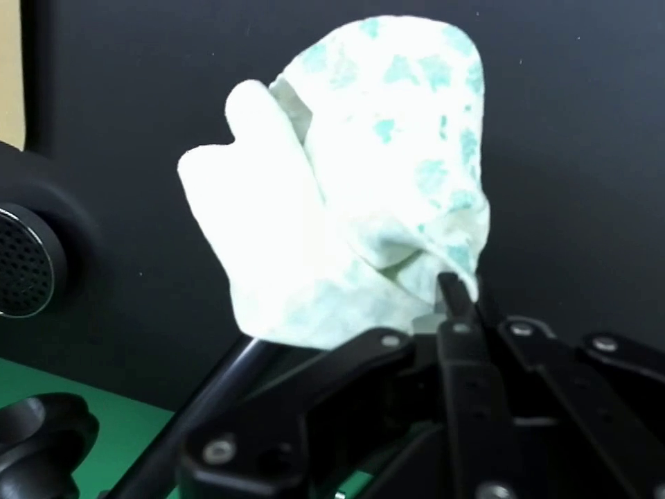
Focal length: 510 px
> quick check: the point at (611, 164) or the point at (481, 314) closer to cam?
It looks like the point at (481, 314) is nearer.
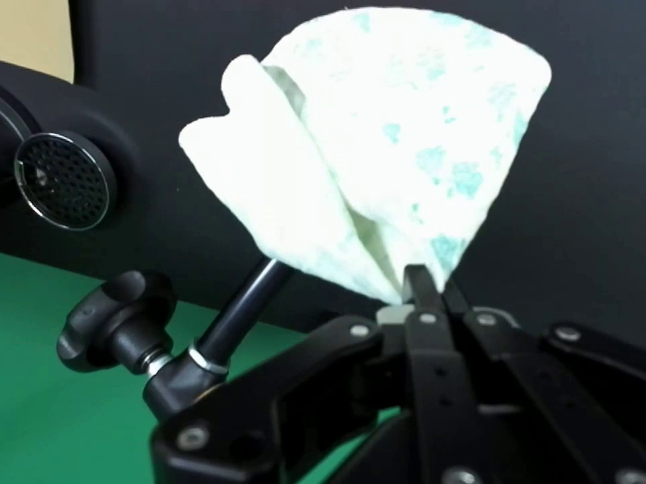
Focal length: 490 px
> quick check: the point at (457, 458) or the point at (214, 230) closer to cam?
It looks like the point at (457, 458) is nearer.
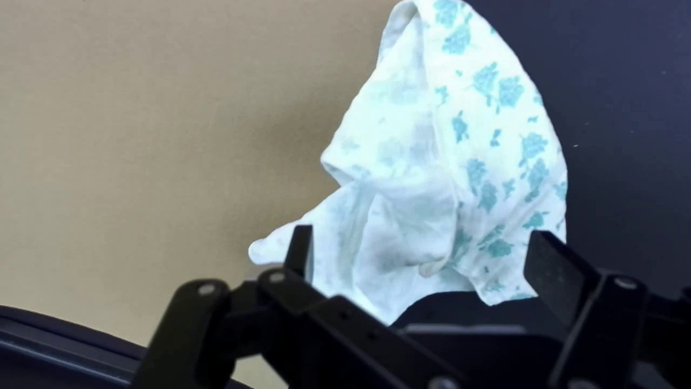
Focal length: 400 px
> quick check: the point at (587, 196) or the point at (237, 351) closer to cam?
It looks like the point at (237, 351) is nearer.
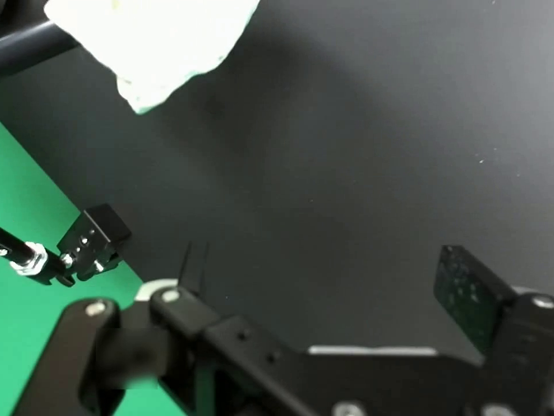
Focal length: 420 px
> quick check: the point at (18, 355) or the point at (122, 282) closer to cam?
It looks like the point at (18, 355) is nearer.
